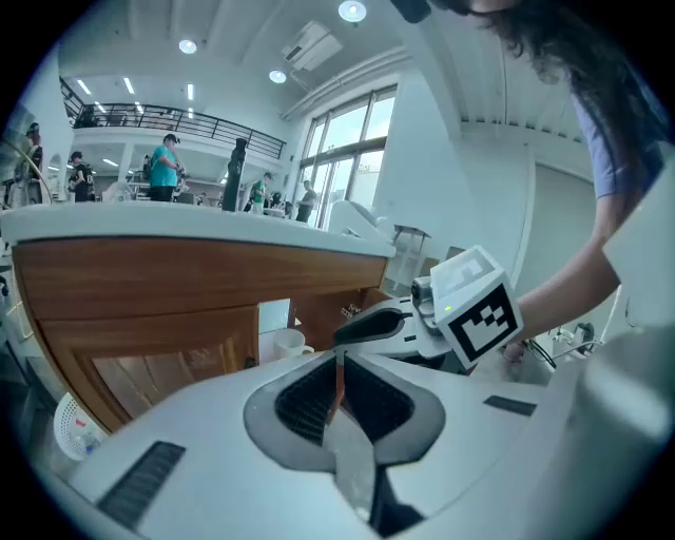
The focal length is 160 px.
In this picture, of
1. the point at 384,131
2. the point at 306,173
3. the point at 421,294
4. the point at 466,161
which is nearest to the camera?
the point at 421,294

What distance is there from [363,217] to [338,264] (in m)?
0.14

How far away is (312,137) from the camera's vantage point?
4270mm

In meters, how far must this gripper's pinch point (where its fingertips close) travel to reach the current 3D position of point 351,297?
0.31

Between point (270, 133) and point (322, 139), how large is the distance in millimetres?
2107

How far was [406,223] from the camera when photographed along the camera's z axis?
2.31m

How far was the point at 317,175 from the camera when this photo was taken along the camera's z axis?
4128 millimetres

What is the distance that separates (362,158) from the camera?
3142 mm

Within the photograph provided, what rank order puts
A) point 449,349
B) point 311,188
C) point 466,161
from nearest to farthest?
point 449,349
point 466,161
point 311,188

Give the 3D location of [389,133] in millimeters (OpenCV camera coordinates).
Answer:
(899, -2568, 2316)

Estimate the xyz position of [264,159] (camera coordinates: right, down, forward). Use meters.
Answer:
(-2.573, -3.824, 4.427)

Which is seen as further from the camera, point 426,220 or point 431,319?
point 426,220

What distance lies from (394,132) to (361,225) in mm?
3237

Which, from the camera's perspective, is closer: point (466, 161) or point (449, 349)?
point (449, 349)

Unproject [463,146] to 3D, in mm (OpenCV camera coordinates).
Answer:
(1742, -1805, 1569)

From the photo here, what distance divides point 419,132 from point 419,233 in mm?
1885

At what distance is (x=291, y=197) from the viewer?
15.762 ft

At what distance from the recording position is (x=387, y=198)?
2.50 metres

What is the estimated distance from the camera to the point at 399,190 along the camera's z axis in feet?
7.69

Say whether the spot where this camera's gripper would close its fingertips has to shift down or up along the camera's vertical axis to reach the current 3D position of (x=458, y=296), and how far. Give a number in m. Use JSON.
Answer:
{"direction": "up", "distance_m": 0.035}

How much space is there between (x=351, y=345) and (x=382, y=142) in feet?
12.40

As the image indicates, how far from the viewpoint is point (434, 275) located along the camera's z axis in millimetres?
157

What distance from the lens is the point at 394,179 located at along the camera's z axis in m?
2.37

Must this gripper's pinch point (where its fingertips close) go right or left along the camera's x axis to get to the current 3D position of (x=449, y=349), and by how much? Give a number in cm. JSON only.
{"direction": "right", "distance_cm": 8.3}

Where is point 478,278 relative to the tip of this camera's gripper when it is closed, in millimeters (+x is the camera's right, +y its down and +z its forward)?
(100, -49, -7)

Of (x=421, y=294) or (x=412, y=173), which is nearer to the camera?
(x=421, y=294)

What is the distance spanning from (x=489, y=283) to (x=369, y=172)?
12.099ft
